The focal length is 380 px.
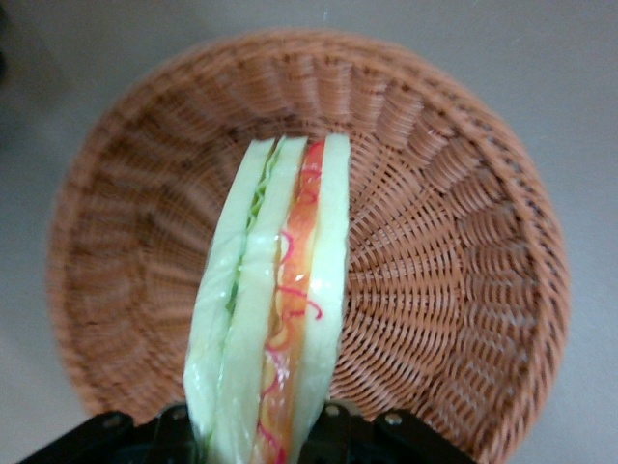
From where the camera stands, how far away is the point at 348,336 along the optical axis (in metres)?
0.247

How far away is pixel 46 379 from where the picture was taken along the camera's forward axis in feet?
0.978

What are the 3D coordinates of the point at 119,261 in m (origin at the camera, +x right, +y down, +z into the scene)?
(-0.128, 0.016, 0.247)

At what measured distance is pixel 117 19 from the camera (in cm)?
25.1

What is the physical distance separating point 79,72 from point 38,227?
11.8cm

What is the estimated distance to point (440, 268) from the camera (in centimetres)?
23.1

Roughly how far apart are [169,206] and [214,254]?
0.139 metres

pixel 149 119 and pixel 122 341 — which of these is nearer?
pixel 149 119

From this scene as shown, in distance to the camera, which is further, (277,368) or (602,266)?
(602,266)

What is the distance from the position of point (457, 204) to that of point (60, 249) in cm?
23.4

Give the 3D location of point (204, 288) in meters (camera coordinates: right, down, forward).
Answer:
(-0.034, 0.016, 0.120)

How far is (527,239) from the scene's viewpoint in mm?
184

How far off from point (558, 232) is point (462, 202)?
51 millimetres

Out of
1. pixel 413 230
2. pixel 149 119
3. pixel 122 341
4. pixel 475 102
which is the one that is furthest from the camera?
pixel 122 341

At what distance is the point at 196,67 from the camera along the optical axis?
0.193 meters

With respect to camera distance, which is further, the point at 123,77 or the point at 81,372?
the point at 123,77

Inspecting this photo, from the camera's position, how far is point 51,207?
276 millimetres

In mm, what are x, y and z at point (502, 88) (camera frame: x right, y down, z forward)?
(117, -91, 227)

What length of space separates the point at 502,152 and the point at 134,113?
7.53 inches

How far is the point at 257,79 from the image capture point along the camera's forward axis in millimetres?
203

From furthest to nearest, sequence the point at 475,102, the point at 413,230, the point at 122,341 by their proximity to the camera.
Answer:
the point at 122,341 → the point at 413,230 → the point at 475,102

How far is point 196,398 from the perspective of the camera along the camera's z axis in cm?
10.5
